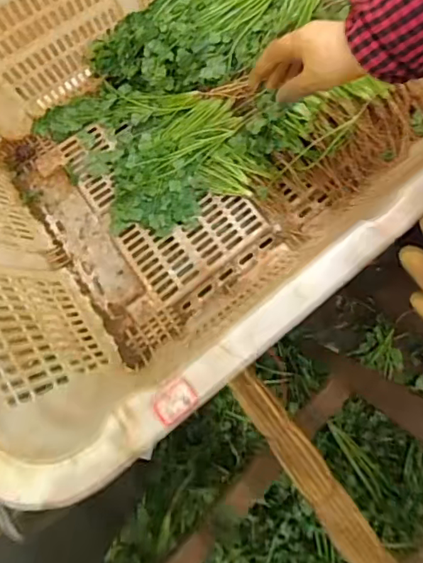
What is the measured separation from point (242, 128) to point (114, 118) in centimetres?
20.8

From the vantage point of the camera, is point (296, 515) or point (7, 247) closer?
point (7, 247)

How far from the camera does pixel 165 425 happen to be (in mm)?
376

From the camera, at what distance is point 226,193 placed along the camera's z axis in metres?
0.735

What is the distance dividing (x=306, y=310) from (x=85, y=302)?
42.8 centimetres

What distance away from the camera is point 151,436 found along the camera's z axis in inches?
14.69

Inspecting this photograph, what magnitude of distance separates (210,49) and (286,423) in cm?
47.7

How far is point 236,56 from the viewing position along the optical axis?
2.132 ft

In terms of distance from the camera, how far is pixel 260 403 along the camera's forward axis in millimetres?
606

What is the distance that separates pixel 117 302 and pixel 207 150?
0.250m

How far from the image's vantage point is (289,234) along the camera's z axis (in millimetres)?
727

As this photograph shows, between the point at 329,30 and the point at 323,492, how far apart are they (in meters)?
0.509

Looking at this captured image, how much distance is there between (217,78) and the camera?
656 mm

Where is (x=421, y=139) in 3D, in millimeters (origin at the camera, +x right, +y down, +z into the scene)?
(317, -216, 707)

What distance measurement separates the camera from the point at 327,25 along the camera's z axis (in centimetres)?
44.8

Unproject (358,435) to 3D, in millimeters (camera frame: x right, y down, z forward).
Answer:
(271, 249, 1039)

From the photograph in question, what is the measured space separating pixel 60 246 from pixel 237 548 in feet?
1.907

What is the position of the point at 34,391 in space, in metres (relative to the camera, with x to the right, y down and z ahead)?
(-0.150, 0.080, 0.477)

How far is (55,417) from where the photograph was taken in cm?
47.5
